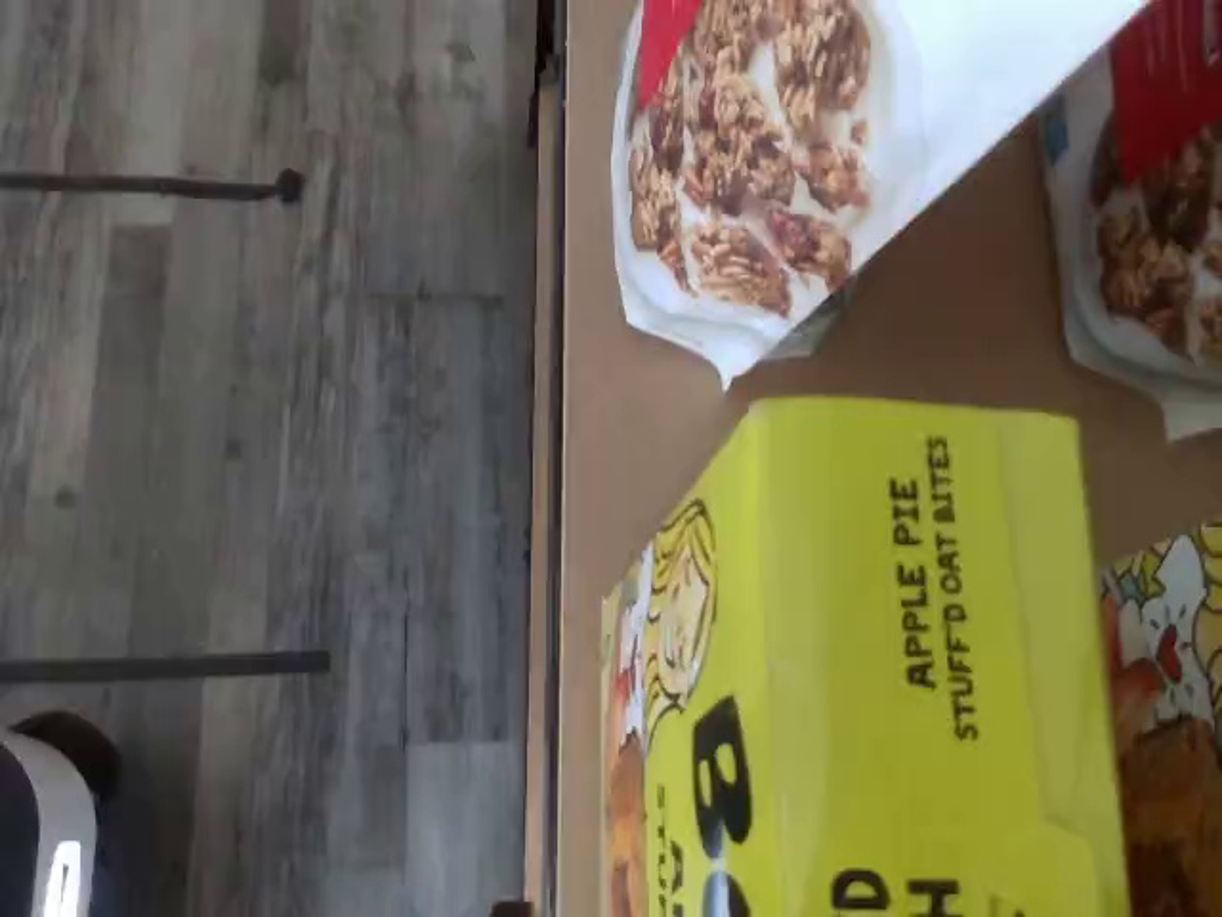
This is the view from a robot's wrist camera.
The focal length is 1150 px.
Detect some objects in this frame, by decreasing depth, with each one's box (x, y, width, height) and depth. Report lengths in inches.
- white granola bag: [1043, 52, 179, 387]; 11.9 in
- white granola bag: [611, 0, 531, 386]; 9.2 in
- yellow snack box: [601, 399, 527, 518]; 5.8 in

